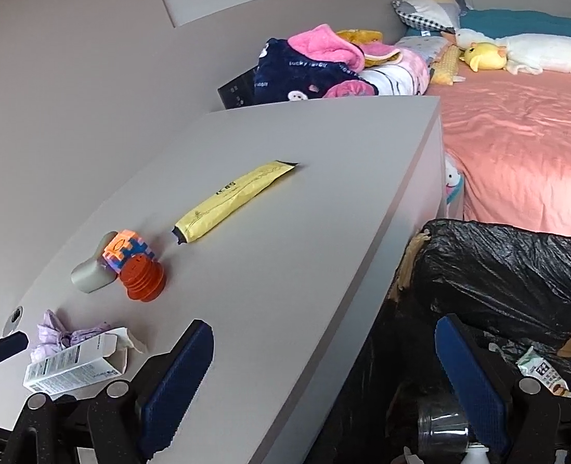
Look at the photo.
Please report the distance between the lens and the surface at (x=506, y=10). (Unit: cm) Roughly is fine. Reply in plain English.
The surface at (x=506, y=10) lies at roughly 120 centimeters from the camera.
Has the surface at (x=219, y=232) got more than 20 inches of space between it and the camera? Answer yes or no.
No
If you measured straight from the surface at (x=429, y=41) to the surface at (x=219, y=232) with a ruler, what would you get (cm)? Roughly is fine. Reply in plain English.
A straight line from the surface at (x=429, y=41) to the surface at (x=219, y=232) would be 158 centimeters long.
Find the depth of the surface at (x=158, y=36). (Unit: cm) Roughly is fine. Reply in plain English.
The surface at (x=158, y=36) is at a depth of 53 centimeters.
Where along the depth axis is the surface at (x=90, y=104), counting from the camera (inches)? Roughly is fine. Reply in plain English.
The distance from the camera to the surface at (x=90, y=104) is 18 inches.
